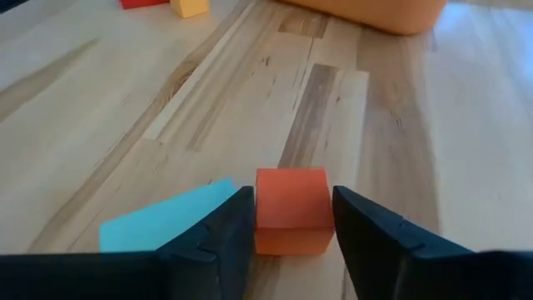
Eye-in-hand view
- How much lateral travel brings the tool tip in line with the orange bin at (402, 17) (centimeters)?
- Right by 10.2 centimeters.
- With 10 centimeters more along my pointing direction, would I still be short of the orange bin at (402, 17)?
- Yes.
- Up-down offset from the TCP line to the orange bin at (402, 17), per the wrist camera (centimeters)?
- Up by 8.3 centimeters.
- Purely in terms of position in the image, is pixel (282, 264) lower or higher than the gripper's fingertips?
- Lower.
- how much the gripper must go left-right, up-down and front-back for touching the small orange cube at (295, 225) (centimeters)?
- Left by 0.2 centimeters, then down by 0.7 centimeters, then back by 0.9 centimeters.
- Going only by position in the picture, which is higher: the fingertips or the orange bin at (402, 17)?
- The orange bin at (402, 17).
